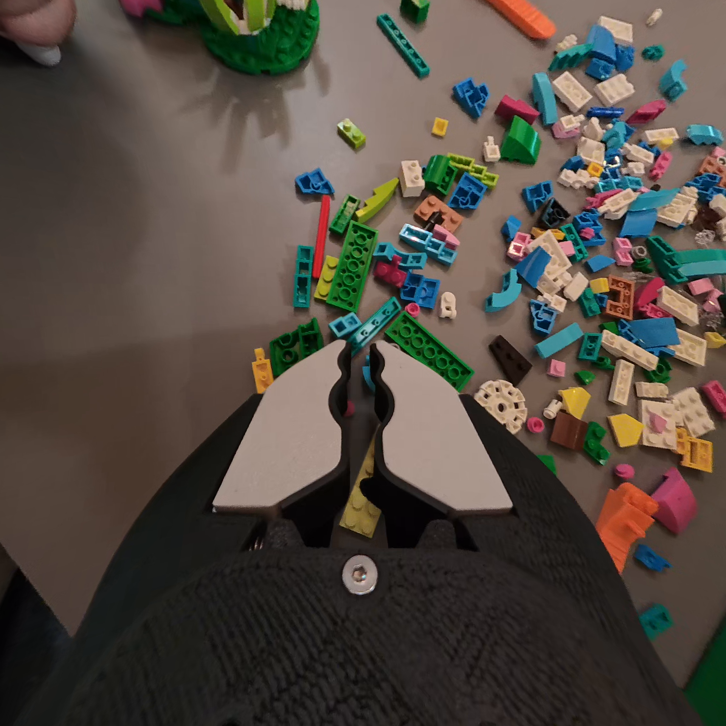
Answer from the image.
Q: Can you tell if the yellow plate at (361, 506) is closer to the camera than the green brick model at (259, 43)?
A: yes
Q: What's the depth of the surface at (351, 297) in this frame? Tell me briefly.
A: Close to 156 mm.
Q: Depth ordering question: the surface at (75, 307) in front of the surface at (573, 121) relative to the camera?
A: yes
